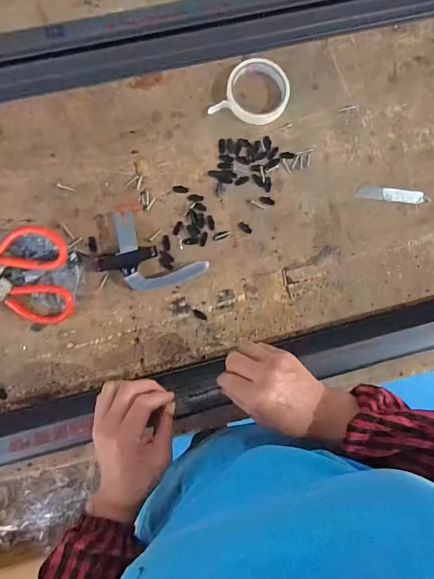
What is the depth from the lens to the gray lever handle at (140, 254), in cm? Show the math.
Opposite edges: (113, 213), (205, 272)
Real size across the line of sight ≈ 15.5 cm
Apparent size = √((205 - 113)² + (272 - 213)²) = 109 px
Focal length ≈ 360 px
Depth = focal length × real size / apparent size = 360 × 15.5 / 109 = 51.2 cm
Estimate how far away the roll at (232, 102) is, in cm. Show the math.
Opposite edges: (208, 108), (285, 107)
Real size across the line of sight ≈ 11.5 cm
Apparent size = √((285 - 208)² + (108 - 107)²) = 77 px
Depth = focal length × real size / apparent size = 360 × 11.5 / 77 = 53.8 cm
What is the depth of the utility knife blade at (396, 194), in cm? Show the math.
Opposite edges: (357, 192), (429, 199)
Real size across the line of sight ≈ 11.1 cm
Apparent size = √((429 - 357)² + (199 - 192)²) = 72 px
Depth = focal length × real size / apparent size = 360 × 11.1 / 72 = 55.5 cm
